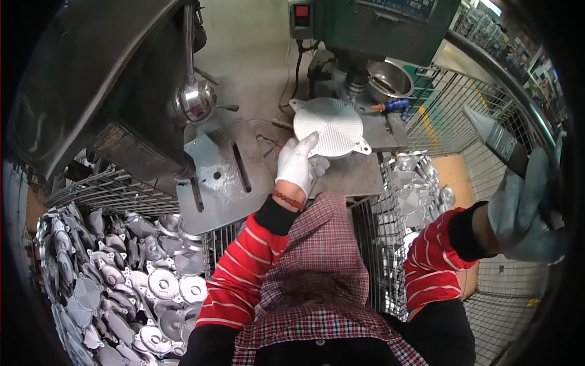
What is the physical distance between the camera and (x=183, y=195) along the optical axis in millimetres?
433

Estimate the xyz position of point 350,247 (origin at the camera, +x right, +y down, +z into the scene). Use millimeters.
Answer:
(182, 205, 513)

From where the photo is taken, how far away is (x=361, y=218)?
95.5 centimetres

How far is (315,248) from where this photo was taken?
1.679ft

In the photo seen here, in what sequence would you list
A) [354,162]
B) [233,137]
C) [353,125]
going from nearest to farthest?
1. [353,125]
2. [233,137]
3. [354,162]

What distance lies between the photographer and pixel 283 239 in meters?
0.317

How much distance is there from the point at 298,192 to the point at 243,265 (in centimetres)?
16.1

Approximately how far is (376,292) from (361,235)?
334 millimetres

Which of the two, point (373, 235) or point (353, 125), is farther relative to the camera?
point (373, 235)

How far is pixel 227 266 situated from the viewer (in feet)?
0.951

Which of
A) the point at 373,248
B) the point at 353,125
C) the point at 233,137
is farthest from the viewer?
the point at 373,248

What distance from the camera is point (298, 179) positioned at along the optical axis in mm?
305

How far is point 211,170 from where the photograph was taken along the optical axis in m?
0.448

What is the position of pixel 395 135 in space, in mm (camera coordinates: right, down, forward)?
(235, -95, 361)

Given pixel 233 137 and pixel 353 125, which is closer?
pixel 353 125

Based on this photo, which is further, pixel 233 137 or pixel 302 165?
pixel 233 137

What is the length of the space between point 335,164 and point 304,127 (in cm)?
38.2

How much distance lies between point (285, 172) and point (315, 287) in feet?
1.034

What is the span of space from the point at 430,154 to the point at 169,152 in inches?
56.97

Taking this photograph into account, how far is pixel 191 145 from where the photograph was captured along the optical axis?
485mm

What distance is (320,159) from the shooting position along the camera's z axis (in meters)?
0.335

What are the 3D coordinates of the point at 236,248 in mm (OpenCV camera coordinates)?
(-94, 123, 307)

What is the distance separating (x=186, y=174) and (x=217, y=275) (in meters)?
0.207
